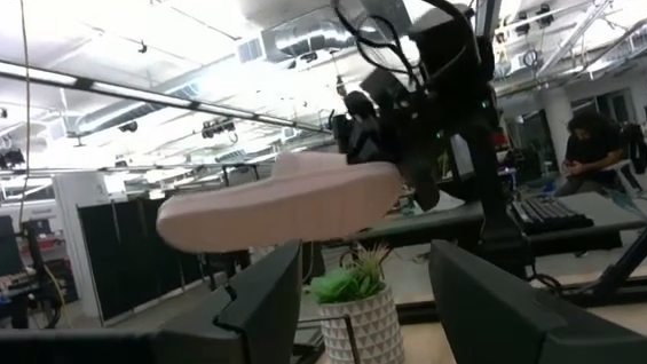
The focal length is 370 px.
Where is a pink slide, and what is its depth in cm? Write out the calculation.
Position in the image: (323, 197)
Edges: (159, 214), (401, 185)
Span in the image = √((401 − 159)² + (214 − 185)²) = 244 px
True span ≈ 22.9 cm
Depth = focal length × true span ÷ span in the image = 370 × 22.9 ÷ 244 = 34.7 cm
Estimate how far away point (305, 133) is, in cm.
529.0
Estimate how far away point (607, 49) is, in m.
4.561
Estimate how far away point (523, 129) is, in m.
4.722
